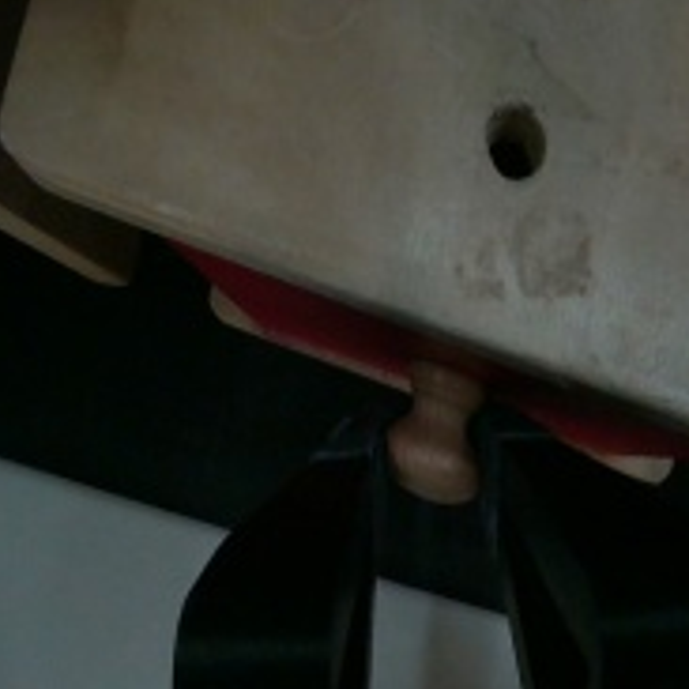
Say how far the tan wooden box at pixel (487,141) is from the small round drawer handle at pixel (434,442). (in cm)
Approximately 5.3 cm.
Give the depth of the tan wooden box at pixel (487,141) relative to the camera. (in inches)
Maybe 3.5 in.
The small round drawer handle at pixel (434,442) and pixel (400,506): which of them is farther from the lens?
Pixel (400,506) sits farther back.
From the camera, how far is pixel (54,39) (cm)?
Depth: 9.5 cm.
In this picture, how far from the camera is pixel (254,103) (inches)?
Estimated at 3.6 in.
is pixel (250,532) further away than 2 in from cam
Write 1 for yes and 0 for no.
1
